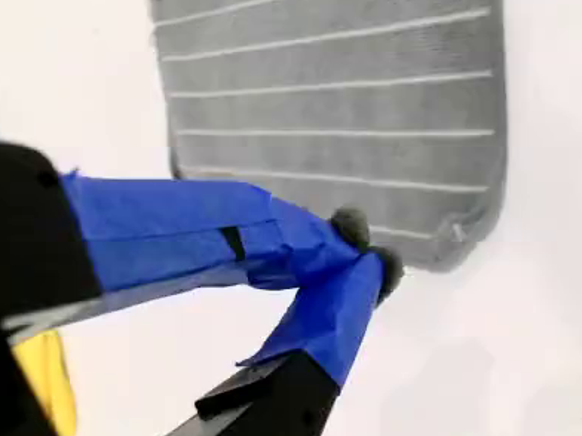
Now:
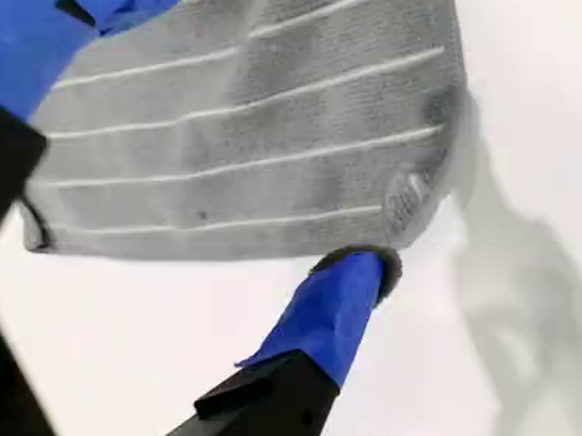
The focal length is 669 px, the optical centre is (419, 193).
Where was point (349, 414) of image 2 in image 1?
[396, 370]
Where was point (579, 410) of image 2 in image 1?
[570, 380]
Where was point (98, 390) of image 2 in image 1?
[213, 334]
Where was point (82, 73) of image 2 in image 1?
[231, 86]
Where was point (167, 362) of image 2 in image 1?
[265, 315]
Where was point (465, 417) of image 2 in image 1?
[483, 379]
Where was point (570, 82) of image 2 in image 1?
[581, 115]
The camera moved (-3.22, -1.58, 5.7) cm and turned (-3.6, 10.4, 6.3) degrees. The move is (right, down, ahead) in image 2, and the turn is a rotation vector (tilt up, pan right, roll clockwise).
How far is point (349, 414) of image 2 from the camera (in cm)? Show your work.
Same point in image 1: (396, 370)
Lens distortion: small
Corrected for the turn = (396, 370) rotated by (3.6, -10.4, -6.3) degrees = (291, 337)
Parallax in y = 337 - 414 = -77 px
Pixels from centre = 337 - 193 = 144 px
Depth = (focal length × move down - pixels from centre × move ahead) / parallax = (669 × (-1.58) - 144 × 5.7) / (-77) = (-1057.02 - 820.8) / (-77) = -1877.82 / (-77) = 24.4 cm
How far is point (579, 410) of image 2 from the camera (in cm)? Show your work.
Same point in image 1: (570, 380)
Lens distortion: small
Corrected for the turn = (570, 380) rotated by (3.6, -10.4, -6.3) degrees = (461, 321)
Parallax in x = 461 - 579 = -118 px
Pixels from centre = 461 - 419 = 42 px
Depth = (focal length × move right - pixels from centre × move ahead) / parallax = (669 × (-3.22) - 42 × 5.7) / (-118) = (-2154.18 - 239.4) / (-118) = -2393.58 / (-118) = 20.3 cm
